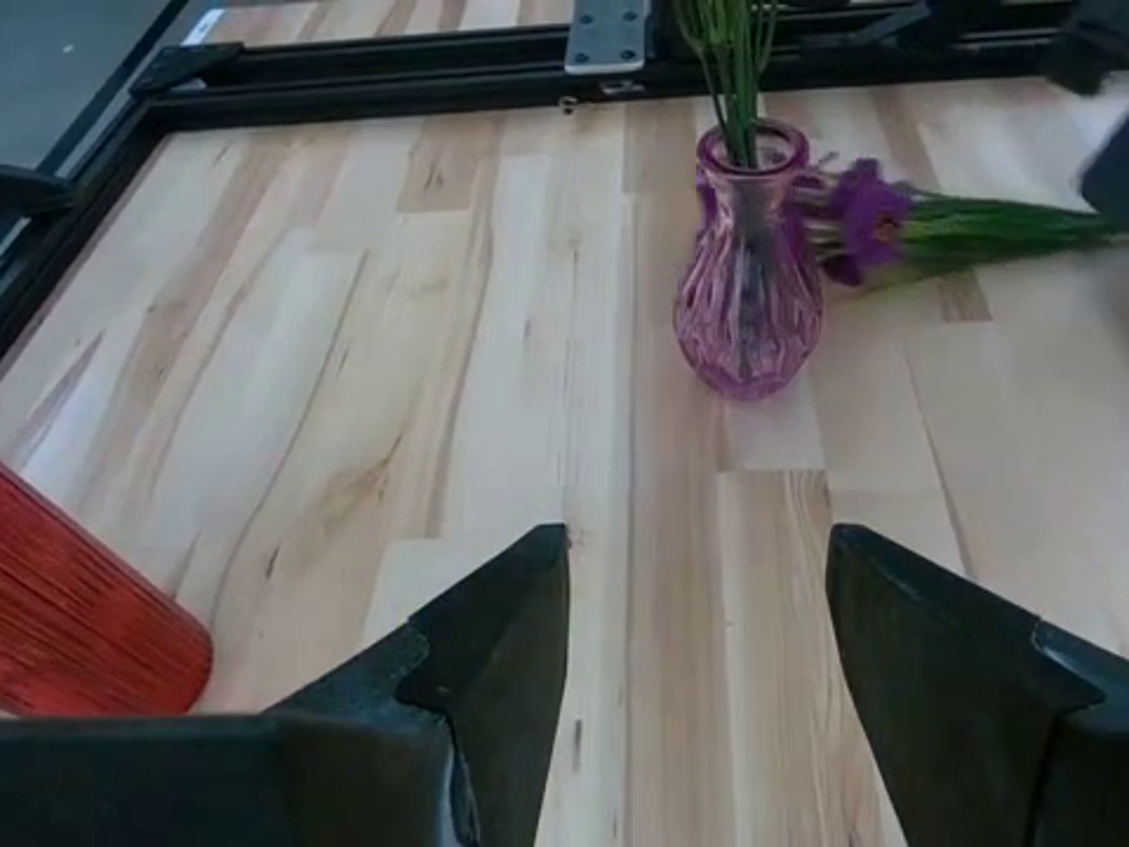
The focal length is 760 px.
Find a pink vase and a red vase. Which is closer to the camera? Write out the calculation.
Pink vase: at (749, 309), depth: about 28.9 cm
Red vase: at (12, 610), depth: about 20.2 cm
Depths: 20.2 < 28.9
Answer: red vase
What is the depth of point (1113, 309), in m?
0.345
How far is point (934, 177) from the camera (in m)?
0.416
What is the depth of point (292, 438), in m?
0.337
